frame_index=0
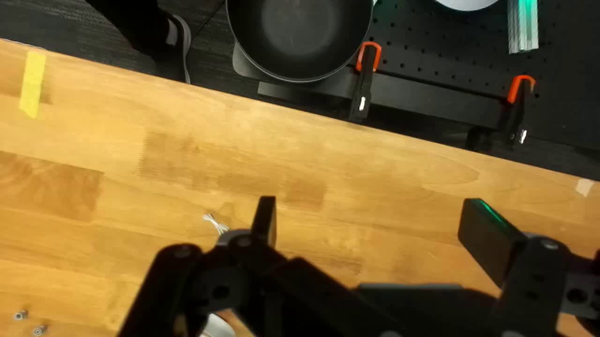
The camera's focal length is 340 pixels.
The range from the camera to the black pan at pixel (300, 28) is 22.2 inches.
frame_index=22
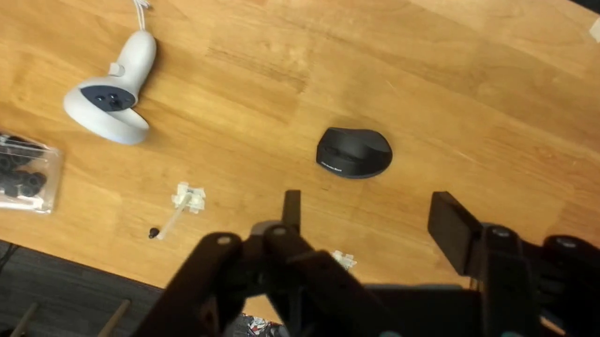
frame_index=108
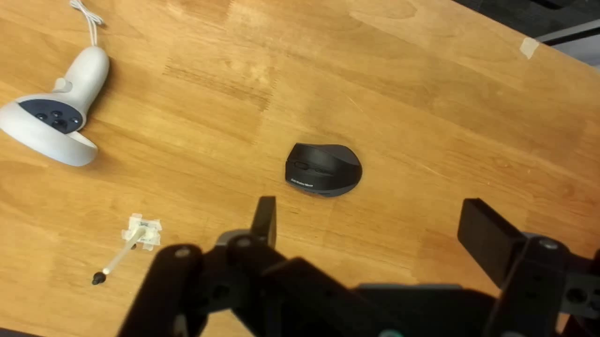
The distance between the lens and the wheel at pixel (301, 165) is 17.2 inches.
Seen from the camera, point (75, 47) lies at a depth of 16.2 inches.
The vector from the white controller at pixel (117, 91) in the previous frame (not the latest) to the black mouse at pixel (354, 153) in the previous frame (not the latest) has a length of 12.0 inches.
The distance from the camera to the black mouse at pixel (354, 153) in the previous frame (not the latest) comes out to 17.6 inches.
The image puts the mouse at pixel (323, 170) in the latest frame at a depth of 17.1 inches.
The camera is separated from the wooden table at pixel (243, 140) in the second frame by 18.9 inches.
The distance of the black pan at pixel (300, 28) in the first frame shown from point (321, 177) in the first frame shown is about 9.9 inches.
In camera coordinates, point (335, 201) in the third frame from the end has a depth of 20.5 inches.
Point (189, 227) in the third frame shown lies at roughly 18.1 inches from the camera.
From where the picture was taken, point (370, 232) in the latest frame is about 19.5 inches away.
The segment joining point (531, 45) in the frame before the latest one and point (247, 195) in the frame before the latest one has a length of 16.8 inches.
